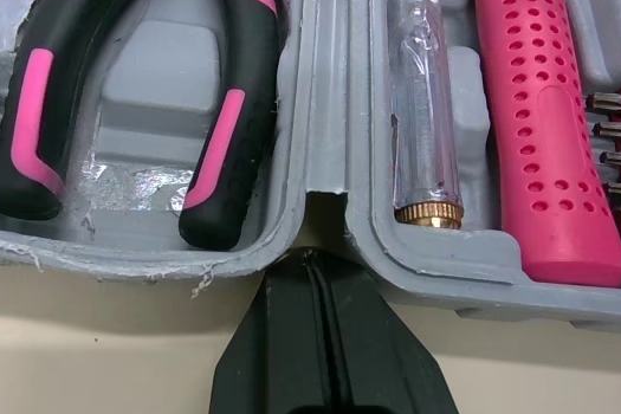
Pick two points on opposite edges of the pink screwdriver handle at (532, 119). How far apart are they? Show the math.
Physical size ≈ 1.9 cm
Edges: (493, 129), (584, 107)
Size in the image = √((584 - 493)² + (129 - 107)²) = 94 px
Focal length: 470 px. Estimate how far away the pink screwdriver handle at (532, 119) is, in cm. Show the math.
Distance = focal length · physical size / size in the image = 470 · 1.9 / 94 = 9.5 cm
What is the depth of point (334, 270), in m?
0.083
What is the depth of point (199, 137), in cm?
10.1
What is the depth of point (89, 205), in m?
0.094
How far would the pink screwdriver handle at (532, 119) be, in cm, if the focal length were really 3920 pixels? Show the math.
Distance = focal length · physical size / size in the image = 3920 · 1.9 / 94 = 79.2 cm
